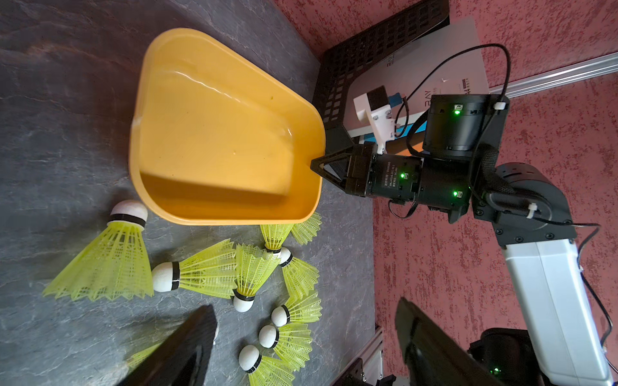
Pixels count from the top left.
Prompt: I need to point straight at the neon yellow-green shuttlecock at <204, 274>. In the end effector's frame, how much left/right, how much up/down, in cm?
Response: 10.6 cm left and 8.6 cm down

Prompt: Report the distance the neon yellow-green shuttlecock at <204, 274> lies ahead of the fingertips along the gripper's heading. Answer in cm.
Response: 10.3 cm

